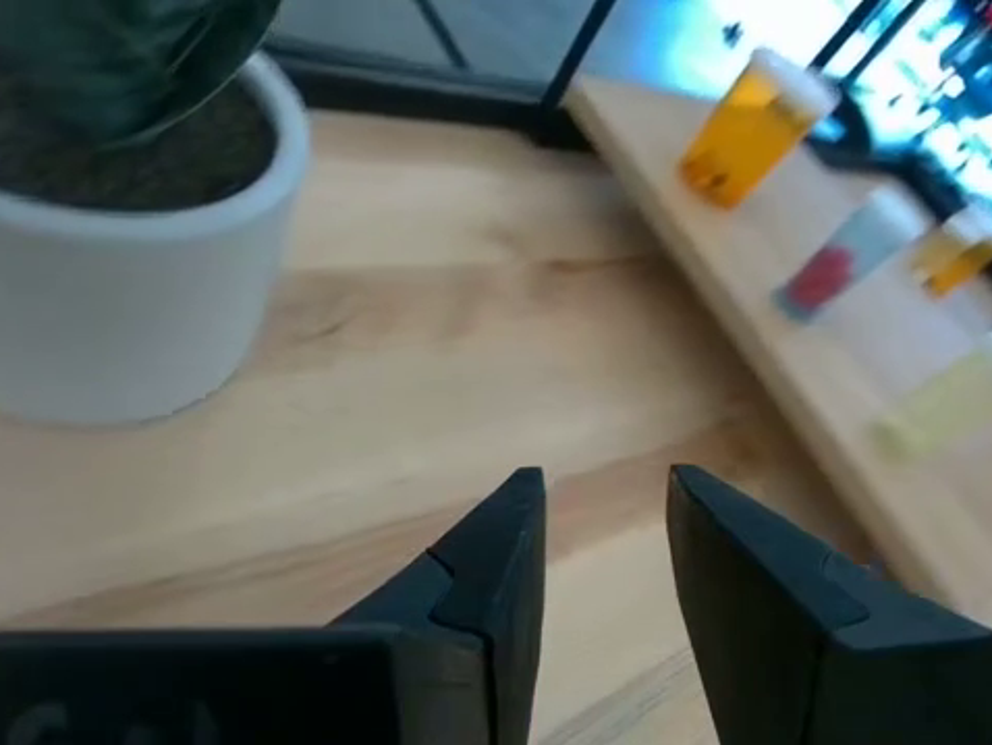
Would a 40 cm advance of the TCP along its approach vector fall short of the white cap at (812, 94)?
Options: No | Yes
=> No
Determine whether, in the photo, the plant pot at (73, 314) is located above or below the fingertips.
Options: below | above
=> above
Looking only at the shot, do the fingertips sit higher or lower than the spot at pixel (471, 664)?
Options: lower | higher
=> higher
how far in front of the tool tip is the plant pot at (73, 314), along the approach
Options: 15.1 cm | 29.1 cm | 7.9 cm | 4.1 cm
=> 4.1 cm
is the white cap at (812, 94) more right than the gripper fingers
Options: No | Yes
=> Yes
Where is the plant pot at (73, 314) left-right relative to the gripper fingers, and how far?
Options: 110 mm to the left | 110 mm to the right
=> 110 mm to the left
